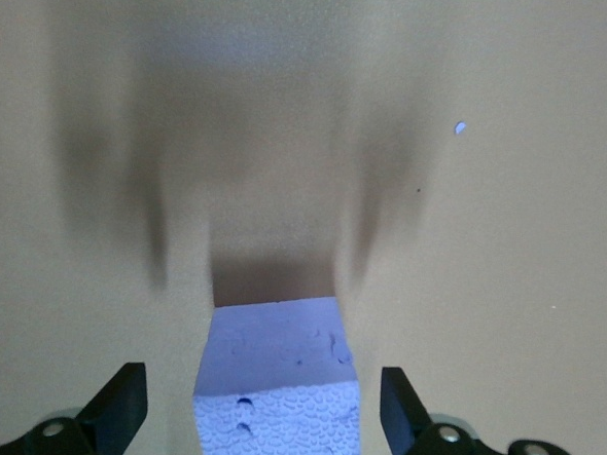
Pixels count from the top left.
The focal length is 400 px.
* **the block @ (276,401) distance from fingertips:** 34 mm
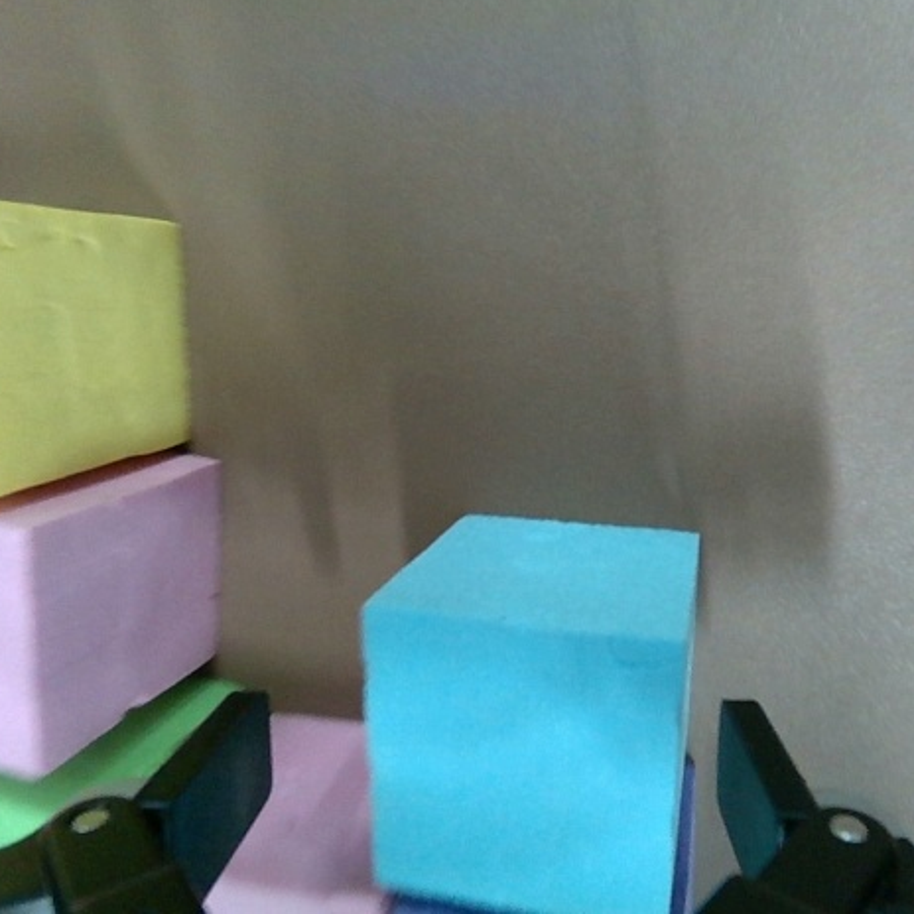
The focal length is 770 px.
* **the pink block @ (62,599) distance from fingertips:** 97 mm
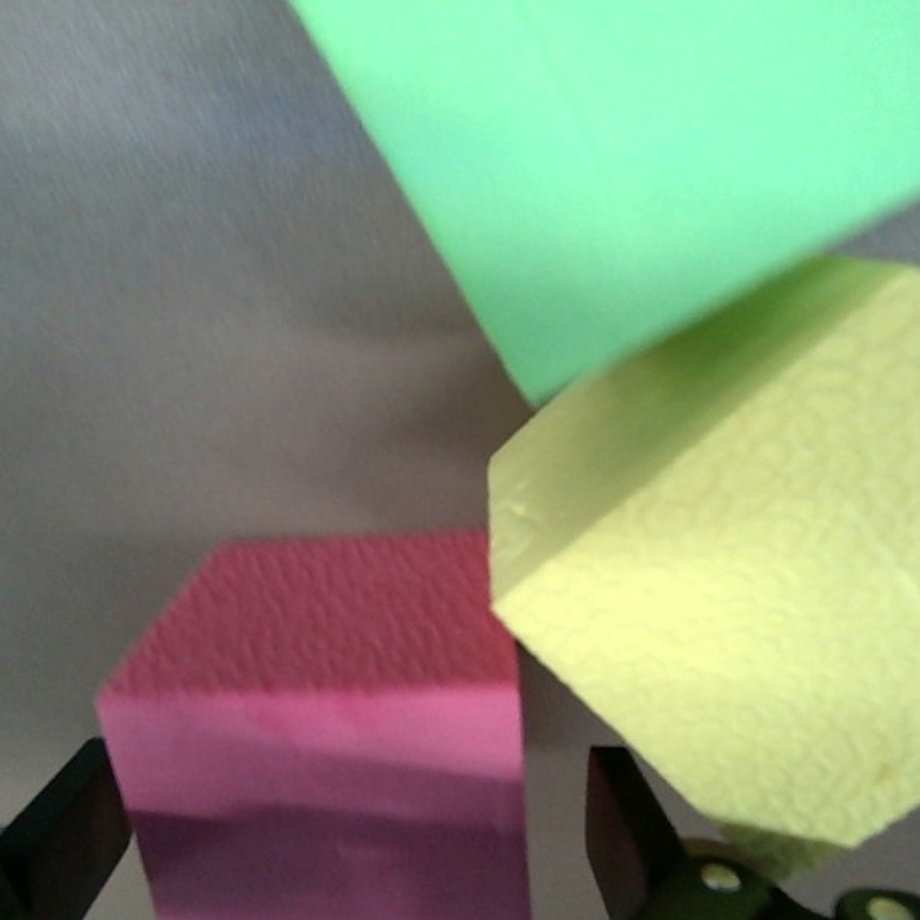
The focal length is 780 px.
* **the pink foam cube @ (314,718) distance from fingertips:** 65 mm
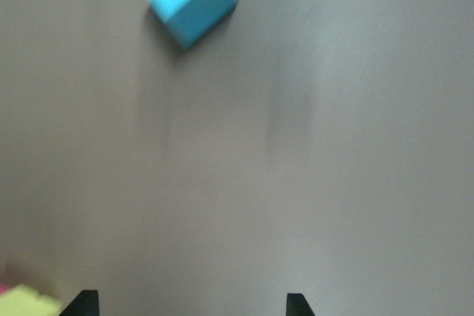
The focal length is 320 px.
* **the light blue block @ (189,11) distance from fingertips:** 222 mm
